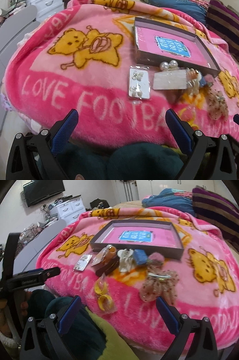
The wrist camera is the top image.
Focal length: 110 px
Is the silver card seen at (139, 83) small enough across to fit a 9.7 centimetres opening? Reply YES or NO.
Answer: YES
